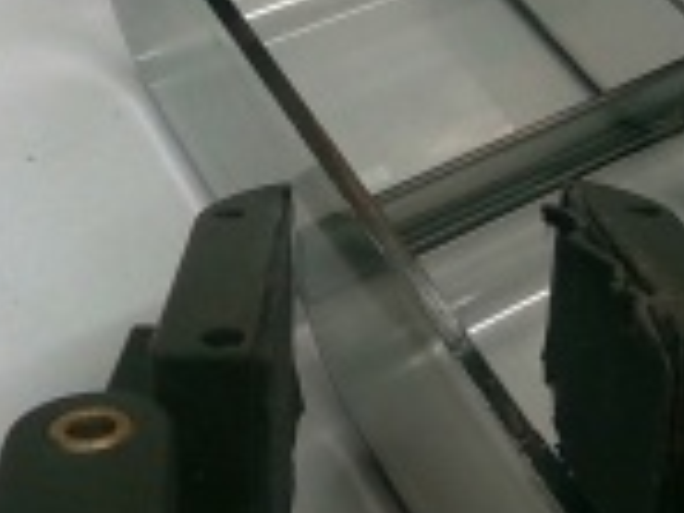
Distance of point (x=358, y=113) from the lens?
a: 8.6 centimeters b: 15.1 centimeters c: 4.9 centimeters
b: 15.1 centimeters
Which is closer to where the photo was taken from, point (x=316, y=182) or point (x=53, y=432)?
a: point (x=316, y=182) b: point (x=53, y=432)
b: point (x=53, y=432)
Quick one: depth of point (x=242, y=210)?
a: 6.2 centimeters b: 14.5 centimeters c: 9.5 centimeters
c: 9.5 centimeters
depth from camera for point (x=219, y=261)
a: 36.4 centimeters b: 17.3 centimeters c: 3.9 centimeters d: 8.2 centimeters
d: 8.2 centimeters
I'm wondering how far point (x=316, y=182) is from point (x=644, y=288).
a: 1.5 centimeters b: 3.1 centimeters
b: 3.1 centimeters
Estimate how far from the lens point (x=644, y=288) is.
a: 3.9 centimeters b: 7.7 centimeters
b: 7.7 centimeters
